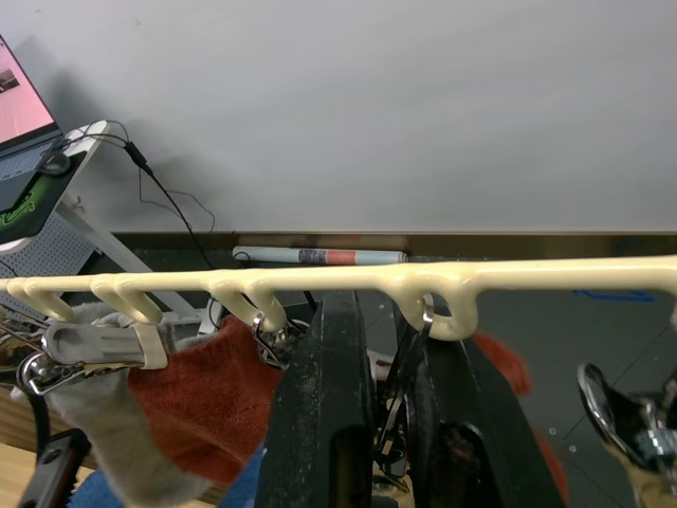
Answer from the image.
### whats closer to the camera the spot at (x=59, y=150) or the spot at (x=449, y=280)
The spot at (x=449, y=280)

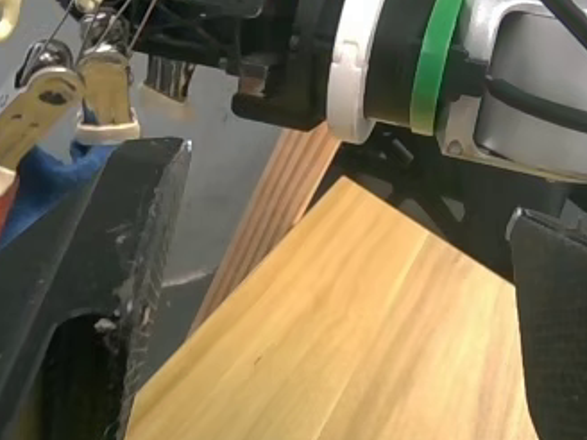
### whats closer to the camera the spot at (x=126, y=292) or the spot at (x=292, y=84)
The spot at (x=126, y=292)

